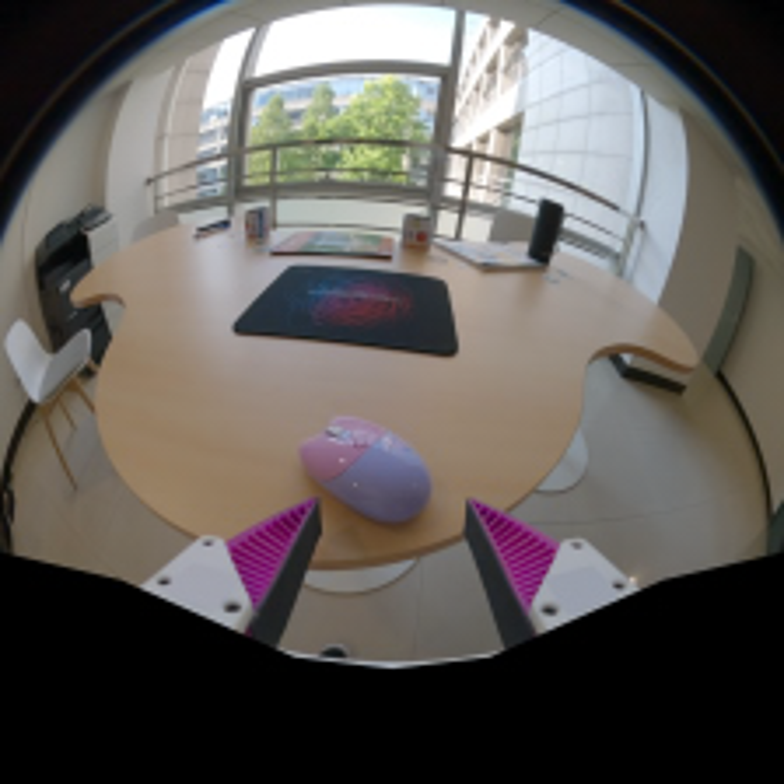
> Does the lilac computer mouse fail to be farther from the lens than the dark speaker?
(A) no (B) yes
B
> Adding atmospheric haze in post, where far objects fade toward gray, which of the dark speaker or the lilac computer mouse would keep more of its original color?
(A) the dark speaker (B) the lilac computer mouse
B
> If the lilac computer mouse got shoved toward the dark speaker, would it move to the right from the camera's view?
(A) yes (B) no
A
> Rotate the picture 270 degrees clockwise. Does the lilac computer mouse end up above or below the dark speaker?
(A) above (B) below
B
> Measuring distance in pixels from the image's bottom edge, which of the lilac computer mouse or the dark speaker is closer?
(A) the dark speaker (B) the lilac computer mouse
B
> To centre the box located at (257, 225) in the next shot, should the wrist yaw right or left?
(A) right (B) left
B
